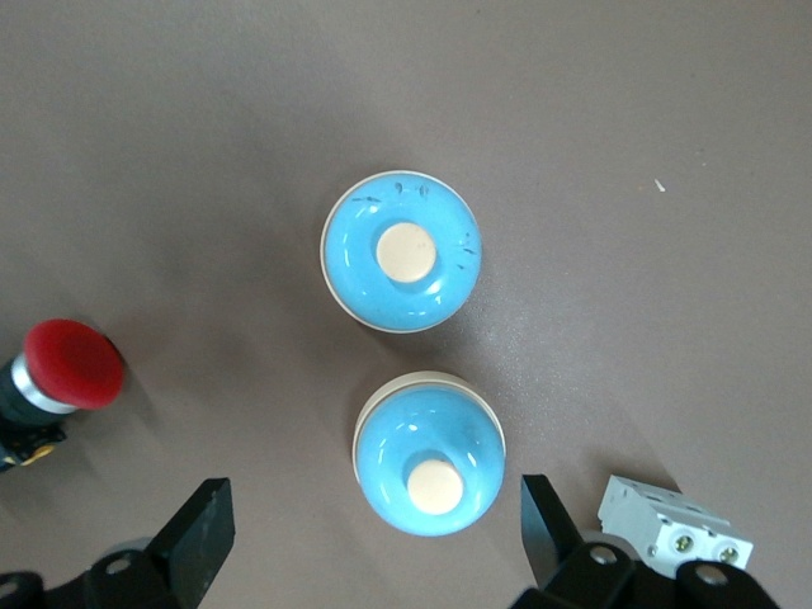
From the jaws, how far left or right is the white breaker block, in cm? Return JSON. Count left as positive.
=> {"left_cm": -10.6}
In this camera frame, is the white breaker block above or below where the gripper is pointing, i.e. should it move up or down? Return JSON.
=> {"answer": "down"}
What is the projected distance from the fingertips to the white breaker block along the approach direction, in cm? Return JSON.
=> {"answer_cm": 0.8}
